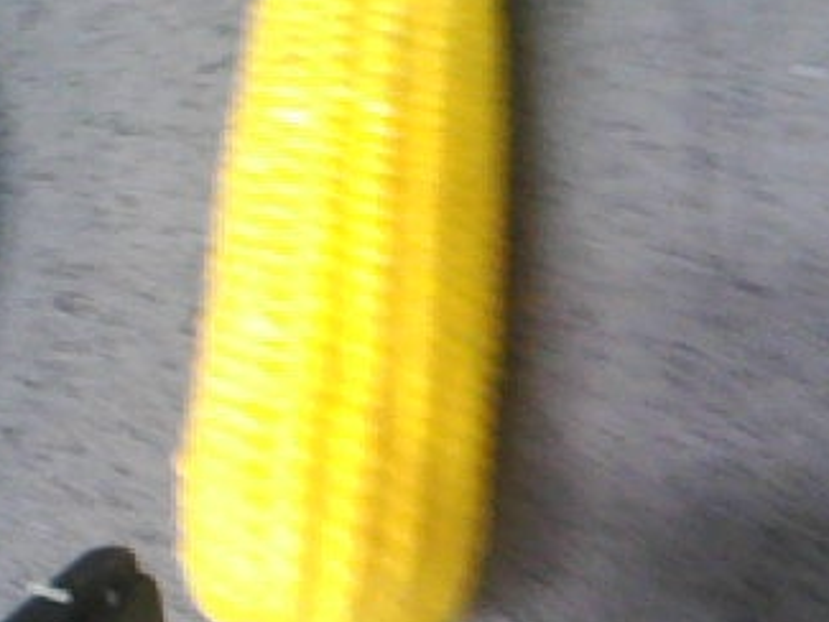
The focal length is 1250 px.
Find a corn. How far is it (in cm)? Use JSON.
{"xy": [335, 455], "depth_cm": 19.6}
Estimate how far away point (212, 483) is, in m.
0.197
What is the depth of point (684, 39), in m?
0.254
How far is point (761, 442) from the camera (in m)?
0.229
